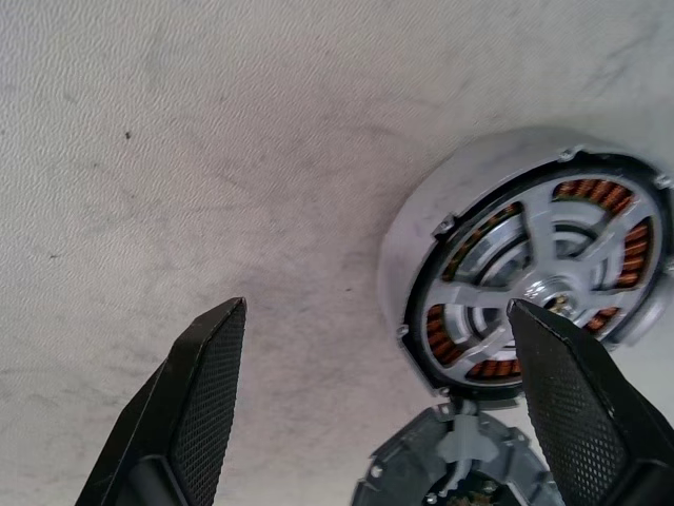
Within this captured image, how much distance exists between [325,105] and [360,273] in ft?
0.185

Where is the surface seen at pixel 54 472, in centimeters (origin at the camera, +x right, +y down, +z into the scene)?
(-11.3, 9.0, 16.8)

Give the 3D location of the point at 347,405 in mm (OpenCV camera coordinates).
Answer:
(7, 67, 180)

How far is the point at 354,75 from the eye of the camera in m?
0.112

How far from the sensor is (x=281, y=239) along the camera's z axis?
132 mm

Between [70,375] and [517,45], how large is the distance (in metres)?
0.179

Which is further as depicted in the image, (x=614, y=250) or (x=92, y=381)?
(x=92, y=381)

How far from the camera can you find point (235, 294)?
13.9 centimetres

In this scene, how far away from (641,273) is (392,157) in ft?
0.262

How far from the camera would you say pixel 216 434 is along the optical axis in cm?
7.9

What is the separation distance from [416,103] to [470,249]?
44 millimetres

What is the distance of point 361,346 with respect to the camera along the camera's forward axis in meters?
0.164

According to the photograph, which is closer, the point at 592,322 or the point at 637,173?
the point at 637,173

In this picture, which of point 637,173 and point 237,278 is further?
point 237,278

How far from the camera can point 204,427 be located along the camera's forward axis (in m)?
0.073

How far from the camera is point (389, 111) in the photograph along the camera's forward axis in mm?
119

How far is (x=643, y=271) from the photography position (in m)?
0.119

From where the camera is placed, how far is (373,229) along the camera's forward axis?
0.437ft

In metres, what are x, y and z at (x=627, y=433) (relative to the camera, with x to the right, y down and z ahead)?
(0.046, 0.028, 0.063)

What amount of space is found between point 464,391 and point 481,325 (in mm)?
21
